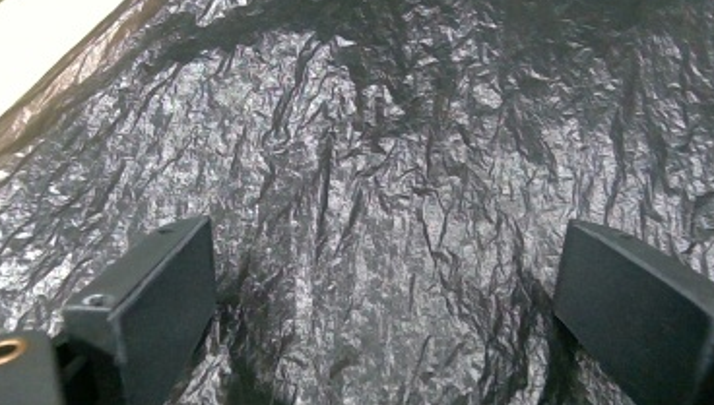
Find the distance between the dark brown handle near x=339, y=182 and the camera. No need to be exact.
There isn't a dark brown handle in this view.
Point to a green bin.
I don't see the green bin anywhere in the frame.
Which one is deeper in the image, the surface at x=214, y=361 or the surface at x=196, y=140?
The surface at x=196, y=140.
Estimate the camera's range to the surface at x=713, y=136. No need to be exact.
131 millimeters.
